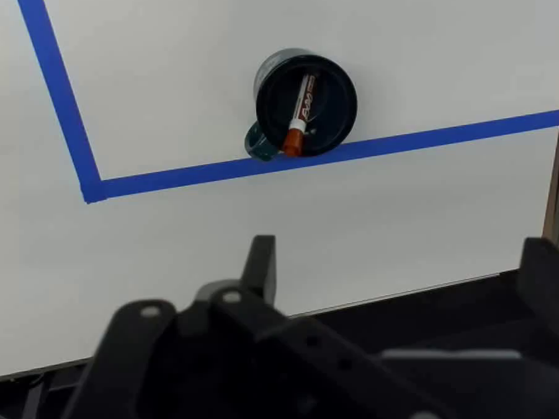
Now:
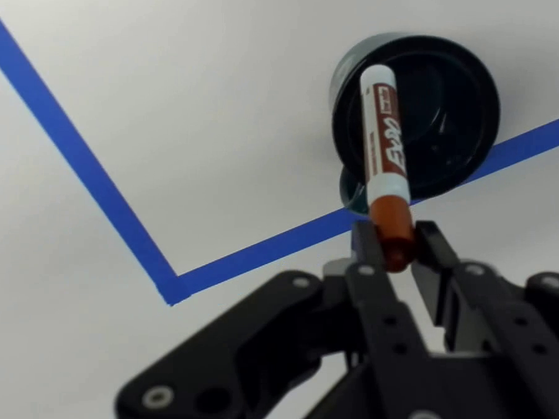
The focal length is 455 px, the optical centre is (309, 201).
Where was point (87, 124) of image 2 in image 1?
[68, 42]
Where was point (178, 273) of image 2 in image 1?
[102, 177]
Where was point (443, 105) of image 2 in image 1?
[325, 105]
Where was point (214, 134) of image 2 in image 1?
[165, 80]
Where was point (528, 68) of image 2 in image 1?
[381, 99]
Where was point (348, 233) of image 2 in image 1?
[241, 178]
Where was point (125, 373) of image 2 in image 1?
[26, 254]
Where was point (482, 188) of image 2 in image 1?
[337, 170]
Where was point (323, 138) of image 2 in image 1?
[242, 105]
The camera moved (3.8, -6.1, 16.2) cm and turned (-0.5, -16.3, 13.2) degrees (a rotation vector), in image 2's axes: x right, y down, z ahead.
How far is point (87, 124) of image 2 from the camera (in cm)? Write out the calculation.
In image 1: (68, 42)
Lens distortion: small
Corrected for the turn = (68, 42) rotated by (0.5, 16.3, -13.2) degrees = (188, 94)
Disparity in x = 188 − 87 = 101 px
Pixels from centre = 188 − 309 = -121 px
Depth = (focal length × move right − pixels from centre × move ahead) ÷ disparity = (455 × 3.8 − (-121) × 16.2) ÷ 101 = (1729 − (-1960.2)) ÷ 101 = 3689.2 ÷ 101 = 36.5 cm
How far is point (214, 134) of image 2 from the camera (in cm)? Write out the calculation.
In image 1: (165, 80)
Lens distortion: small
Corrected for the turn = (165, 80) rotated by (0.5, 16.3, -13.2) degrees = (275, 102)
Disparity in x = 275 − 214 = 61 px
Pixels from centre = 275 − 309 = -34 px
Depth = (focal length × move right − pixels from centre × move ahead) ÷ disparity = (455 × 3.8 − (-34) × 16.2) ÷ 61 = (1729 − (-550.8)) ÷ 61 = 2279.8 ÷ 61 = 37.4 cm
